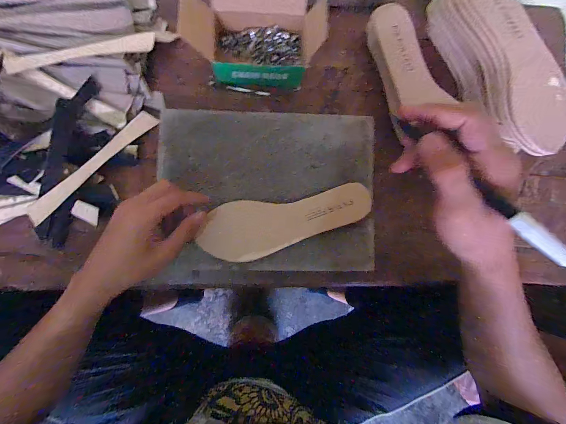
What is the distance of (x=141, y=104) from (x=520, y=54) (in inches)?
19.01

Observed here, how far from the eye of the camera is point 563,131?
297 millimetres

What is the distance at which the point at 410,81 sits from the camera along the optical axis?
13.28 inches

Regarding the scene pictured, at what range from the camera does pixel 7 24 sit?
31.3cm

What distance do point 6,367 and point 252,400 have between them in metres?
0.30

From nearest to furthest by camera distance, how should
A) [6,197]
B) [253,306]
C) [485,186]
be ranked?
[485,186]
[6,197]
[253,306]

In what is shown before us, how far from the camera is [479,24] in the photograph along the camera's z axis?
12.45 inches

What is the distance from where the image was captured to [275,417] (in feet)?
1.22

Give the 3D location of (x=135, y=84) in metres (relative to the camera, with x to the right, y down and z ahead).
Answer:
(-0.193, -0.167, 0.325)

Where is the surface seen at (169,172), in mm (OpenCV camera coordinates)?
(-150, -52, 328)

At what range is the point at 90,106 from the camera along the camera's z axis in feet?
1.01

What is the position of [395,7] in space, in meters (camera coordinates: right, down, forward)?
(0.152, -0.277, 0.336)

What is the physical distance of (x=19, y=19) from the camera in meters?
0.32

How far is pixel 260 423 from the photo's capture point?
365 mm

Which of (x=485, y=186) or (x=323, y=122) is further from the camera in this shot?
(x=323, y=122)

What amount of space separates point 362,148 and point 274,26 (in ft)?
0.67

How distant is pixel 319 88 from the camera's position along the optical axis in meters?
0.37

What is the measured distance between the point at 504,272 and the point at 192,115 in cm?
36.9

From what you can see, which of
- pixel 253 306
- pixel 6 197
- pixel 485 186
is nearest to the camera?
pixel 485 186

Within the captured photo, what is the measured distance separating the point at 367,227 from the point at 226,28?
33.1cm

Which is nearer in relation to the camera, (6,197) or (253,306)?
(6,197)

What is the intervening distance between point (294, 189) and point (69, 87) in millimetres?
319

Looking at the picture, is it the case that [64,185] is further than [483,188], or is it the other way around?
[64,185]
